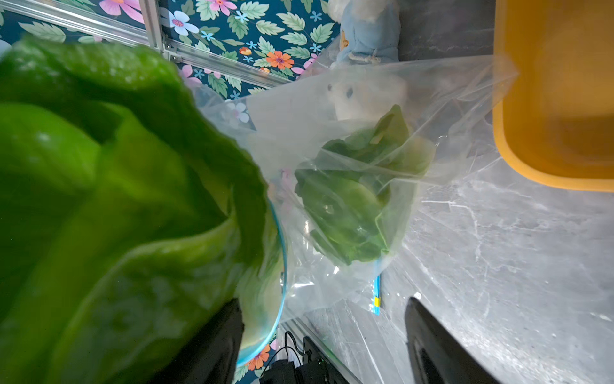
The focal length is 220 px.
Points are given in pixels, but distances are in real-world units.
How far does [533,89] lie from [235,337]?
0.300 m

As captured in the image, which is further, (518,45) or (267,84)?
(267,84)

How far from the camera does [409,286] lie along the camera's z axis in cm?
33.3

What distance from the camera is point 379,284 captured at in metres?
0.383

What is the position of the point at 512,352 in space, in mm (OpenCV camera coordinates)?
(207, 163, 226)

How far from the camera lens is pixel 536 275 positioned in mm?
214

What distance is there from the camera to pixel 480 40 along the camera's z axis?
0.263 m

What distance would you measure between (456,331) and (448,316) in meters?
0.016

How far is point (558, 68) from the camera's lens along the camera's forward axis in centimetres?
20.2

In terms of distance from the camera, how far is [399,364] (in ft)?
1.118

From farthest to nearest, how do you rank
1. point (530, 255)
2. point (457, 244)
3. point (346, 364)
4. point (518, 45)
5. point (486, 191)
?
point (346, 364) → point (457, 244) → point (486, 191) → point (530, 255) → point (518, 45)

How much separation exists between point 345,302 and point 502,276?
297 millimetres

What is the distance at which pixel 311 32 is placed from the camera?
0.557m

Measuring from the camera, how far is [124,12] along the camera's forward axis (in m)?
0.518

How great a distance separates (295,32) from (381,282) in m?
0.590

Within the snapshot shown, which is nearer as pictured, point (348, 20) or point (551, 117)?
point (551, 117)

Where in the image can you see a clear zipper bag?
(381, 99)

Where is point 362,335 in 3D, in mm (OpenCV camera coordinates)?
(88, 265, 412)
